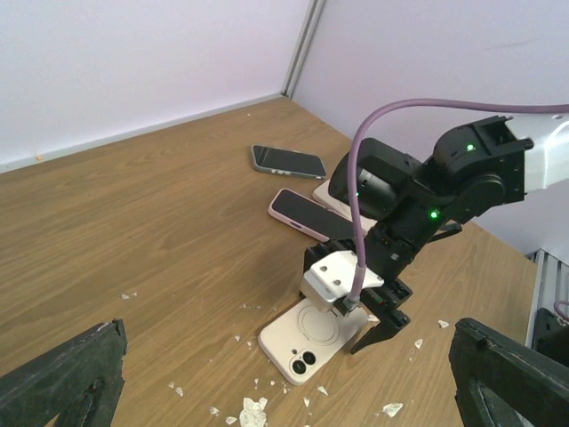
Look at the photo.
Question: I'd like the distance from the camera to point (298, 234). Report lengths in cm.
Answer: 56.0 cm, roughly.

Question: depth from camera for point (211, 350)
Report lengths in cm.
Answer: 38.5 cm from the camera.

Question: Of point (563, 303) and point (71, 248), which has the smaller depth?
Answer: Point (71, 248) is closer.

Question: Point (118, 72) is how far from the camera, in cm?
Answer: About 54.5 cm from the camera.

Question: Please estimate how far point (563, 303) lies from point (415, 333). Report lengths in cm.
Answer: 35.5 cm

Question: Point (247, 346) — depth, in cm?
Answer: Estimated at 40.2 cm.

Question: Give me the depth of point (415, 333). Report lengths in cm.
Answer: Maybe 49.1 cm.

